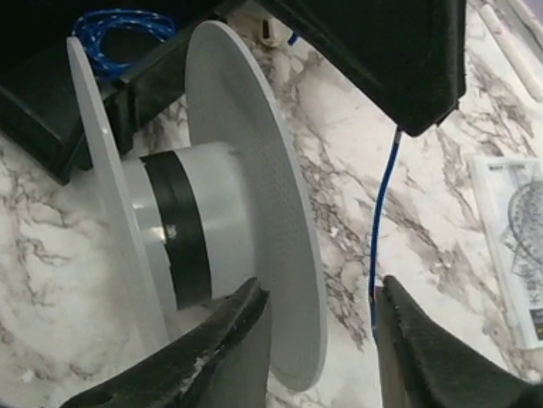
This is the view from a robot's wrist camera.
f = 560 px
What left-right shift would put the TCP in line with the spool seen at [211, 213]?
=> 5.7 centimetres left, approximately.
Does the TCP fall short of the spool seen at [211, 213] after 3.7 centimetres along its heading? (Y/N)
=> Y
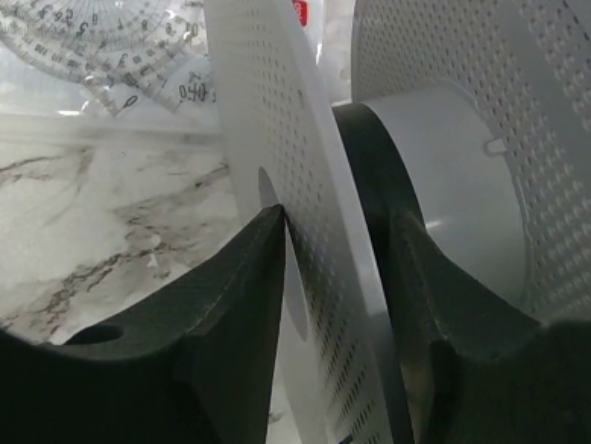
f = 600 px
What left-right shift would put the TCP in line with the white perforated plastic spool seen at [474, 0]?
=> 3.8 centimetres right, approximately.
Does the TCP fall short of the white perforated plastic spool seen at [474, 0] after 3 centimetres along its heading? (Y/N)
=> Y
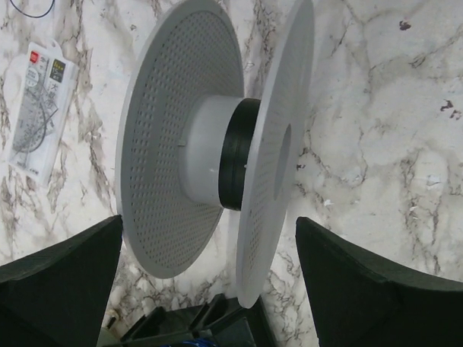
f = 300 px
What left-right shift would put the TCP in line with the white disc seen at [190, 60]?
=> 1.2 centimetres left, approximately.
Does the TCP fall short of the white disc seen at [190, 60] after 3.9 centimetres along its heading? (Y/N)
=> Y
